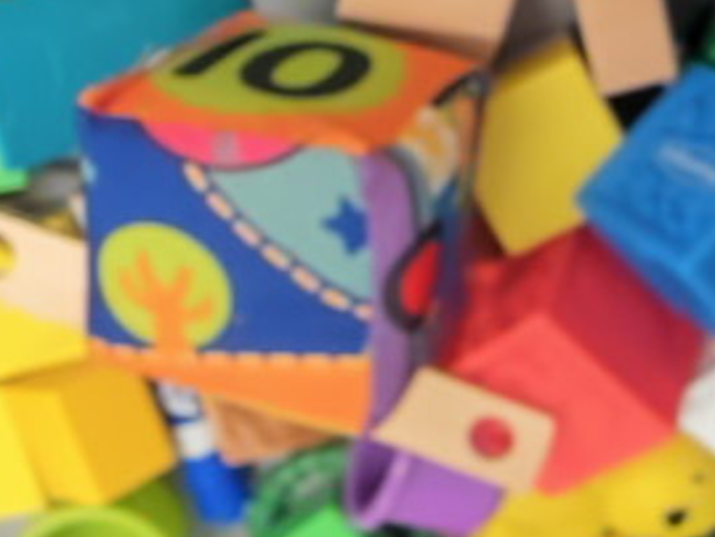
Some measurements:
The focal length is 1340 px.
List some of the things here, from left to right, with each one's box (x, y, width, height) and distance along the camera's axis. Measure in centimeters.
yellow cube: [8, 362, 167, 143], 41.0 cm
yellow cube: [476, 40, 146, 215], 37.6 cm

